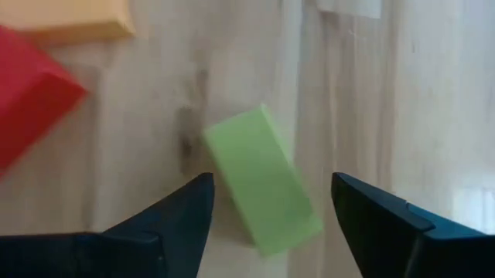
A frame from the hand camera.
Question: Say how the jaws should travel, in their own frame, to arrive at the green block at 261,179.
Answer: left by 0.6 cm, up by 0.3 cm and back by 0.2 cm

